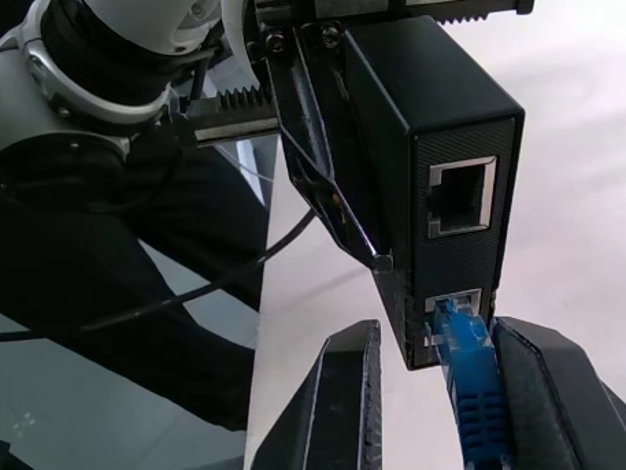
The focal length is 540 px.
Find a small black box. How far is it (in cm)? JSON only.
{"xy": [441, 129], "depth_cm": 8.3}
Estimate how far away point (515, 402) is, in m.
0.080
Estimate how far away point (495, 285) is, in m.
0.104
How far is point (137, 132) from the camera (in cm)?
24.9
